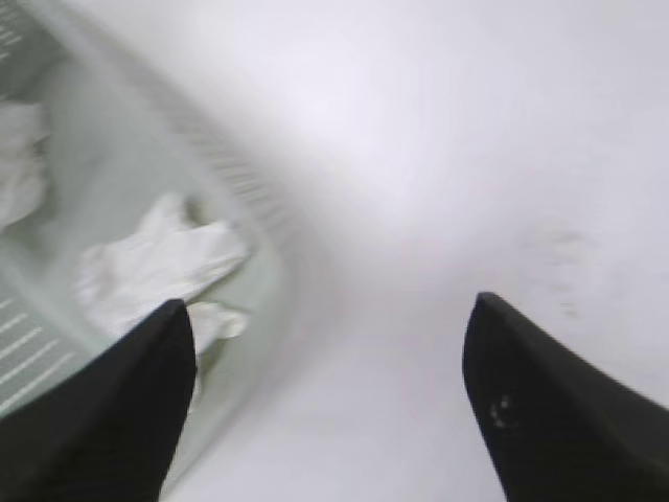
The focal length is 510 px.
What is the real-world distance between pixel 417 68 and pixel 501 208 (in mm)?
89

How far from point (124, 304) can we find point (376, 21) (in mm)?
224

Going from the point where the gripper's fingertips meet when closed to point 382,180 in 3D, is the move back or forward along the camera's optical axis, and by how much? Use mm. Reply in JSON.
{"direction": "forward", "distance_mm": 168}

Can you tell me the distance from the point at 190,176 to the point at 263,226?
0.053 meters

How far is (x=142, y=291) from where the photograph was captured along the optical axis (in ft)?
1.039

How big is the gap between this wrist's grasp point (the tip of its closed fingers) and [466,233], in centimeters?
18.4

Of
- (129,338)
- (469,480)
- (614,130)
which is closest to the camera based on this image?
(129,338)

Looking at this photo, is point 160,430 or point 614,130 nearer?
point 160,430

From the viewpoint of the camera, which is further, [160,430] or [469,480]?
[469,480]

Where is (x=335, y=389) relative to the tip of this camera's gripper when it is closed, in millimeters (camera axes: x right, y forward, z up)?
(0, 192, -70)

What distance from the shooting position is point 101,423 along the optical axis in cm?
7.6

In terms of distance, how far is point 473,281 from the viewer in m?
0.291

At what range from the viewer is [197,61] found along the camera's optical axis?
11.57 inches

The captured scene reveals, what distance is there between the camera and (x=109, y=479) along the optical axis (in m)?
0.078

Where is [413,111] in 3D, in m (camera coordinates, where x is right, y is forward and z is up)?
(0.042, 0.280, 0.066)

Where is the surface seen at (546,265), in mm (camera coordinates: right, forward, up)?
(115, 284, -18)

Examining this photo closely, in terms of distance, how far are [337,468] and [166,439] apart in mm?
243

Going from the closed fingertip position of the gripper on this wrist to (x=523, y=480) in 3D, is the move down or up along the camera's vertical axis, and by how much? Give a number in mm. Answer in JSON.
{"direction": "down", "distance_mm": 19}

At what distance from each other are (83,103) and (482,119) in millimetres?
229

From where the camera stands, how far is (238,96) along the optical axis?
0.294 metres

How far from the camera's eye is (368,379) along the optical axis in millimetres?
309

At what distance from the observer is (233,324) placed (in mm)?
316

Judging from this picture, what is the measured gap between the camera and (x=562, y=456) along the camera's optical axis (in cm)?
7.7

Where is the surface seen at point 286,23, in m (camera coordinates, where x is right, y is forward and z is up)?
(-0.027, 0.283, 0.114)

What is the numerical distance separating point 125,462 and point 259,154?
0.228 meters

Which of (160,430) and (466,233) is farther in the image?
(466,233)

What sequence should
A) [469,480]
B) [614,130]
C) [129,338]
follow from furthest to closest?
[469,480] > [614,130] > [129,338]
